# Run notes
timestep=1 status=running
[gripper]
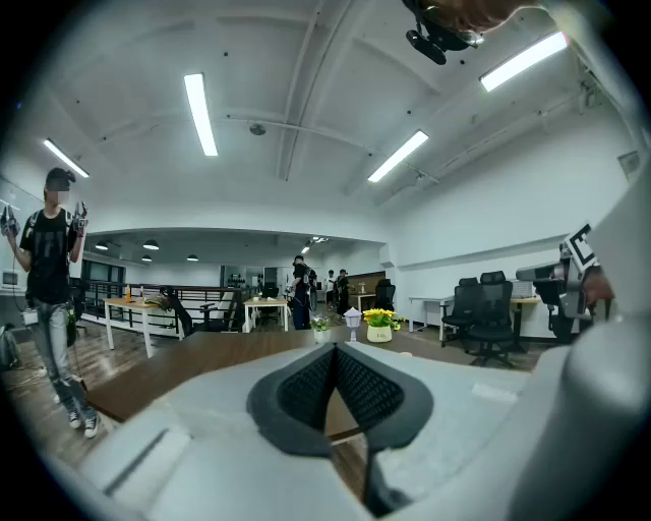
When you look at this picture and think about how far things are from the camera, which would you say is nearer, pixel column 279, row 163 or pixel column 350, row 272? pixel column 279, row 163
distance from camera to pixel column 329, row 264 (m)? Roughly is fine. about 5.8 m
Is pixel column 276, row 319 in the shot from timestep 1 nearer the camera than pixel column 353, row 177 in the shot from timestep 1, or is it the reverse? pixel column 353, row 177 in the shot from timestep 1
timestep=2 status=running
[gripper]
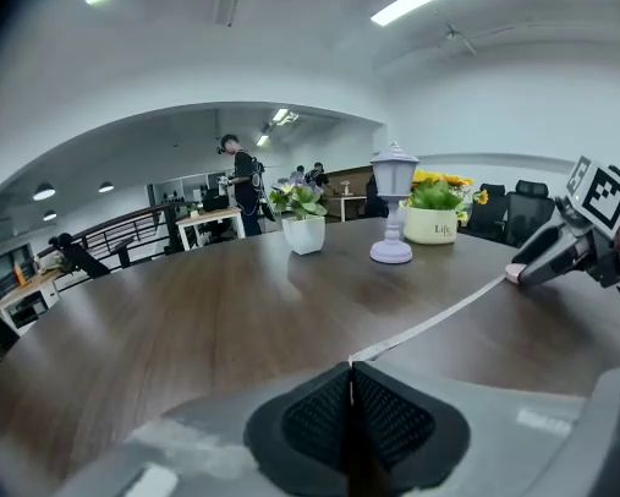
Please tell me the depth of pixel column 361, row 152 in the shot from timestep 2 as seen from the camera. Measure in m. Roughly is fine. about 3.8 m
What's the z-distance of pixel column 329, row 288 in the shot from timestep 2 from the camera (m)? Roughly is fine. about 0.2 m
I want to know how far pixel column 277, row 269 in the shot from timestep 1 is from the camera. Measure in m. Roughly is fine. about 5.1 m
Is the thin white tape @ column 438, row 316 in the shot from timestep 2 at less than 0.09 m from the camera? no
